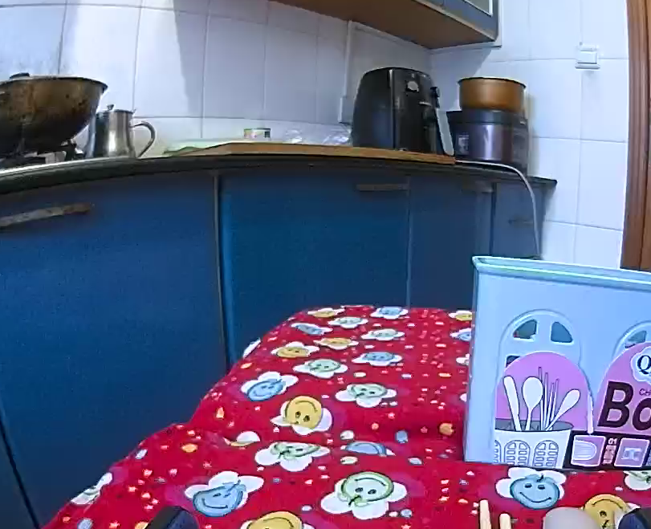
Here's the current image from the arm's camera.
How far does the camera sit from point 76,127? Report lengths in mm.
Approximately 787 mm

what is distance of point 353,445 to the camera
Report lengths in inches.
Approximately 11.7 in

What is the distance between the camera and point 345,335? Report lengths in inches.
Approximately 19.3 in

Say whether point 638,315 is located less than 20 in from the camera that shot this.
Yes

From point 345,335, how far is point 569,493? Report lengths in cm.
Approximately 30.4 cm

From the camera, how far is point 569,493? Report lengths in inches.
Approximately 8.2 in

